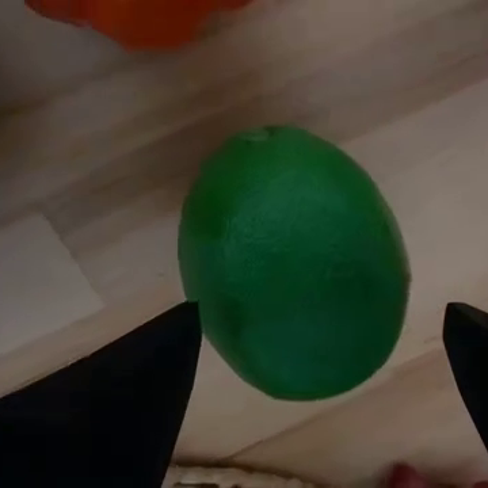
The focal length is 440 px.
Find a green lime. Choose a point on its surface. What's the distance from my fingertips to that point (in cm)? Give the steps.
Where the fingertips would meet: at (328, 324), depth ≈ 11.0 cm
Green lime: at (292, 265), depth ≈ 10.9 cm
Forward = object depth − fingertip depth = 10.9 − 11.0 = -0.1 cm
Right of the fingertips ≈ -0.9 cm
Down from the fingertips ≈ -1.5 cm
Total distance = √(forward² + right² + down²) = √((-0.1)² + (-0.9)² + (-1.5)²) = 1.8 cm
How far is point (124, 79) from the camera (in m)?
0.136
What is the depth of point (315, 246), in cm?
10.9
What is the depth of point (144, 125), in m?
0.142
